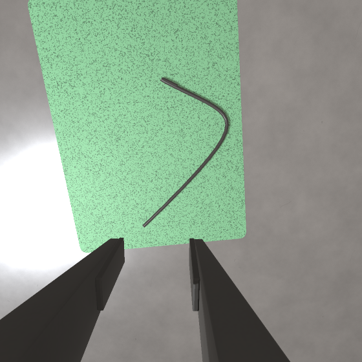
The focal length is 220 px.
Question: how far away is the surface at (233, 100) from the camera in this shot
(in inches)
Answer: 13.8

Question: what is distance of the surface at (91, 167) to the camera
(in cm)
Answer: 37.3

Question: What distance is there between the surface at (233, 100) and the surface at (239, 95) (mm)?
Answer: 11

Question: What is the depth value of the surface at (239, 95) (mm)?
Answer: 350

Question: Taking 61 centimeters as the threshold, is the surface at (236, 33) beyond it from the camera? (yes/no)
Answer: No.

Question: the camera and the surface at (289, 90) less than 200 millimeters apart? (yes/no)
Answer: No.

